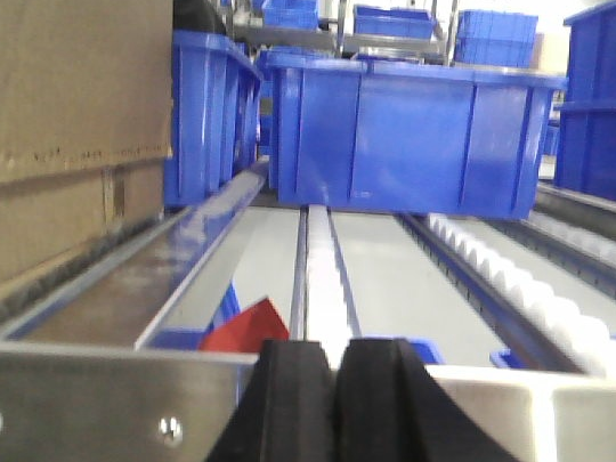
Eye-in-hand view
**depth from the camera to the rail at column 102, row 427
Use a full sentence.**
Relative to the camera, the rail at column 102, row 427 sits at a depth of 19.4 cm.

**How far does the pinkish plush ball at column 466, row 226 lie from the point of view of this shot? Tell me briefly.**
I can't see the pinkish plush ball here.

